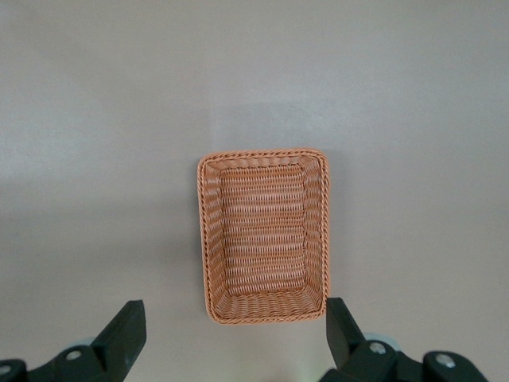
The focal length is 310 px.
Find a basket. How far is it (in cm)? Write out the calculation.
Location: (264, 199)
Edge pixels: (262, 151), (269, 322)
Size in the image = √((269 − 262)² + (322 − 151)²) = 171 px
True size ≈ 33.6 cm
Depth = focal length × true size / size in the image = 310 × 33.6 / 171 = 60.9 cm
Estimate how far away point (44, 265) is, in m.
0.654
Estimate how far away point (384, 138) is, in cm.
62.3
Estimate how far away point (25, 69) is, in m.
0.602
